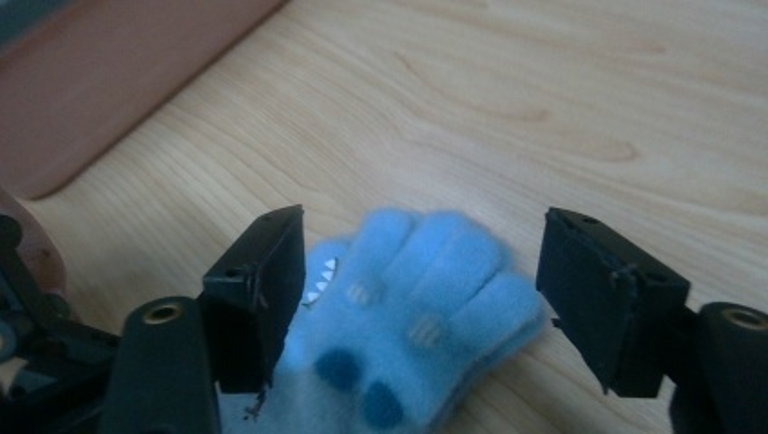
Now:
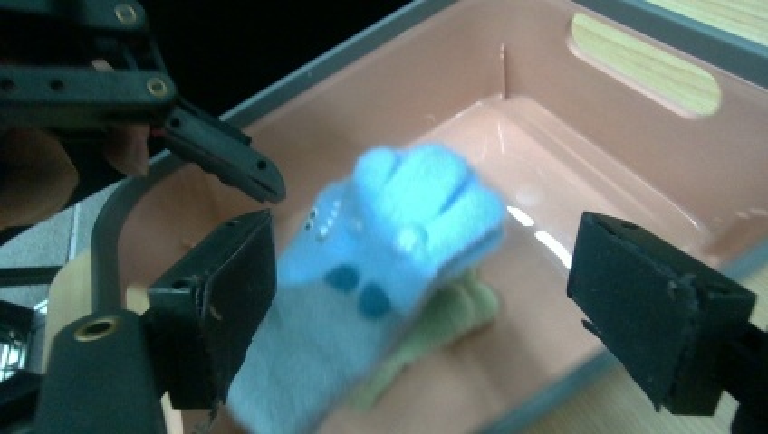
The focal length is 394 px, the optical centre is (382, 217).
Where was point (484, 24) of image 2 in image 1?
out of view
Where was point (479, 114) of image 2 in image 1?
out of view
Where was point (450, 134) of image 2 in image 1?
out of view
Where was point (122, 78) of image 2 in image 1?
moved
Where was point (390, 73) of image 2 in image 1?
out of view
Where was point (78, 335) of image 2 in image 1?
on the gripper
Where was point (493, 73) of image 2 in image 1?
out of view
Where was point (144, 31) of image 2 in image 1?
moved
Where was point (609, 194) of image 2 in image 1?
out of view
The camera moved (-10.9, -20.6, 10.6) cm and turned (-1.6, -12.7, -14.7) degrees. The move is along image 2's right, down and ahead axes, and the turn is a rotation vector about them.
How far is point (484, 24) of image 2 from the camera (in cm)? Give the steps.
Match in image 1: out of view, so can't triangulate
Depth ≈ 23.7 cm
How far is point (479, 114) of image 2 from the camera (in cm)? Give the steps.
Match in image 1: out of view, so can't triangulate
Depth ≈ 27.3 cm
